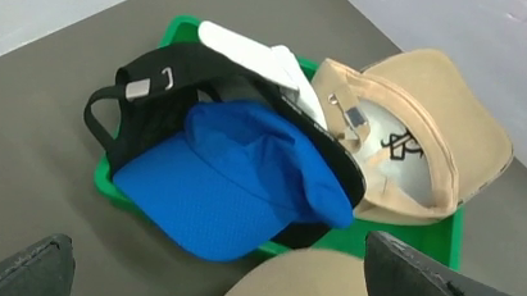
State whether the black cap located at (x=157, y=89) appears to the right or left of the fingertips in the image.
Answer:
Left
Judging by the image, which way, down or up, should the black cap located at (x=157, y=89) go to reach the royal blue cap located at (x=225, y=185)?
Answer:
Down
